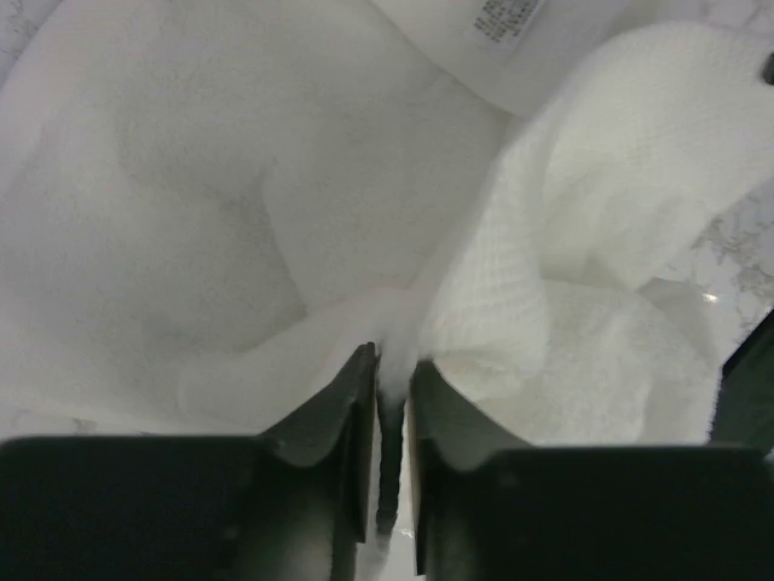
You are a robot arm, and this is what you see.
left/right shift for the white cloth at column 226, row 170 (m) = left: 0.07
end effector lateral offset to the small white label at column 503, row 21 (m) = right: 0.06
TCP to the small white label at column 503, row 21 along tool axis (m) = 0.18
end effector to the white cloth at column 226, row 170 axial (m) = 0.09
